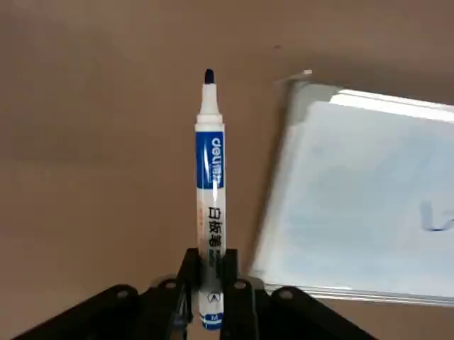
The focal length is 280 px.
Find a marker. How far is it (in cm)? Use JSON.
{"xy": [210, 149], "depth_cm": 12.9}
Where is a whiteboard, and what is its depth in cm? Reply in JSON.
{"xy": [358, 224], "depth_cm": 35.7}
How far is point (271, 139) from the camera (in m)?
0.31
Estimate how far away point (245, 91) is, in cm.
28.8
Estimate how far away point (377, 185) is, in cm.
33.4
